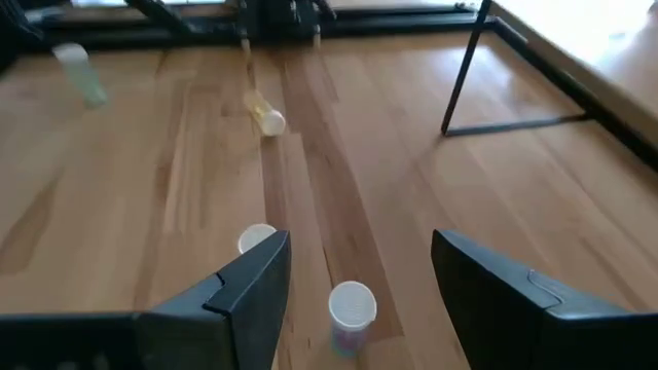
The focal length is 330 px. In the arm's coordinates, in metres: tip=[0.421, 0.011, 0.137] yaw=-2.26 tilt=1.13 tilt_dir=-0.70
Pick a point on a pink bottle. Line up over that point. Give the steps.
Pink bottle: at (351, 307)
Going straight down, the gripper lands: below the image
Gap right in the image ≈ 0.001 m
Gap up in the image ≈ 0.016 m
Image right, in the arm's axes = (cos(yaw), sin(yaw)) = (cos(-2.26), sin(-2.26)) = (-0.636, -0.772)
Image up, in the arm's axes = (-sin(yaw), cos(yaw)) = (0.772, -0.636)
Move = gap right × image right + gap up × image up = 0.001 × (-0.636, -0.772) + 0.016 × (0.772, -0.636) = (0.012, -0.011) m
Goal = tip + move = (0.421, 0.011) + (0.012, -0.011) = (0.433, 0.000) m
Distance to move = √(0.012² + (-0.011)²) = 0.016 m
Lined up already (within 0.02 m)? 0.016 < 0.02, so yes
